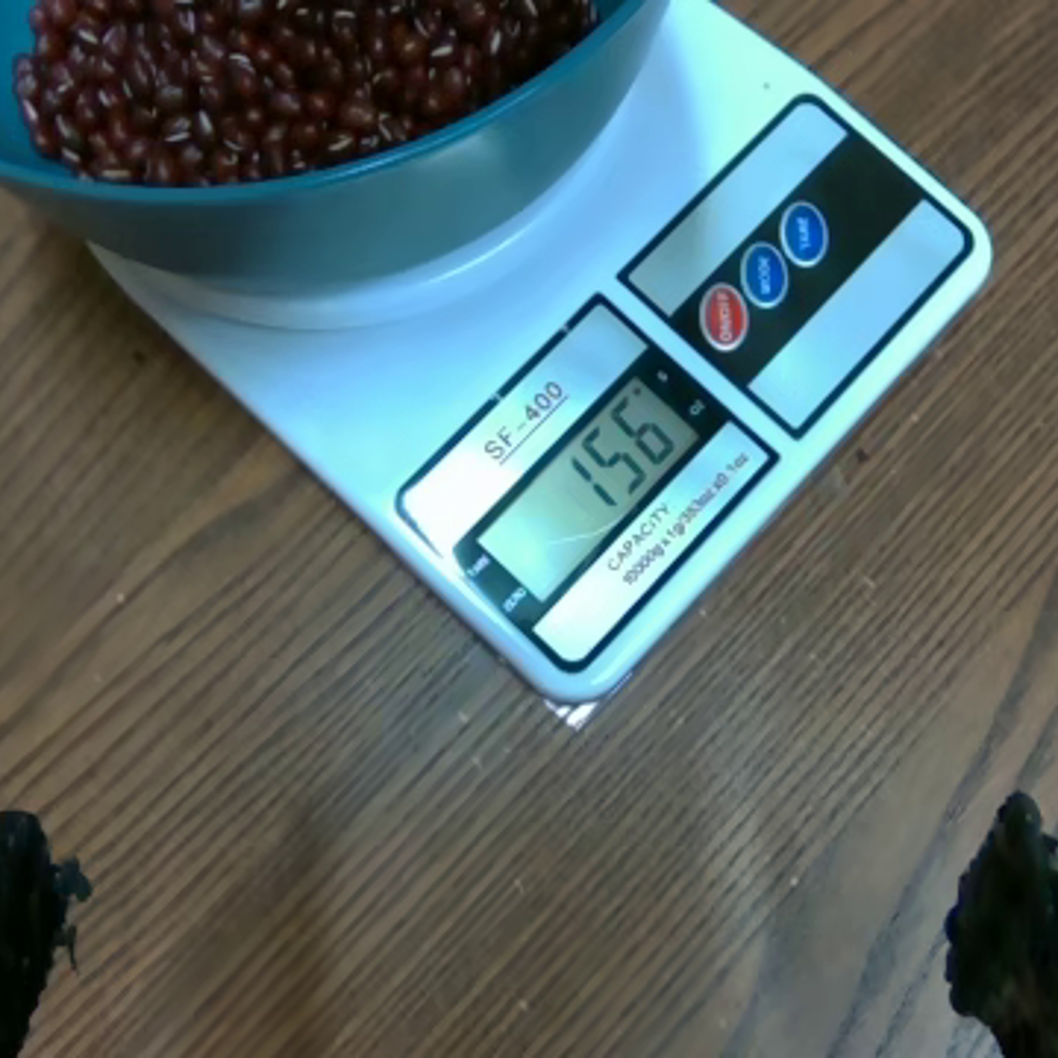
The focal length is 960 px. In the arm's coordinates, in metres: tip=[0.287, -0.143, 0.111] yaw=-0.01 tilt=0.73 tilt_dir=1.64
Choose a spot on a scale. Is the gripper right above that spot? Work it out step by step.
Scale: at (618, 468)
Where the gripper would land: (556, 829)
Gap right in the picture: about 0.014 m
Gap up in the picture: about 0.078 m
Picture right, in the arm's axes = (cos(yaw), sin(yaw)) = (cos(-0.01), sin(-0.01)) = (1.000, -0.010)
Picture up, in the arm's axes = (-sin(yaw), cos(yaw)) = (0.010, 1.000)
Move = gap right * picture right + gap up * picture up = 0.014 * (1.000, -0.010) + 0.078 * (0.010, 1.000) = (0.015, 0.078) m
Goal = tip + move = (0.287, -0.143) + (0.015, 0.078) = (0.302, -0.065) m
Distance to move = sqrt(0.015^2 + 0.078^2) = 0.079 m
Lined up (within 0.02 m)? 0.079 >= 0.02, so no
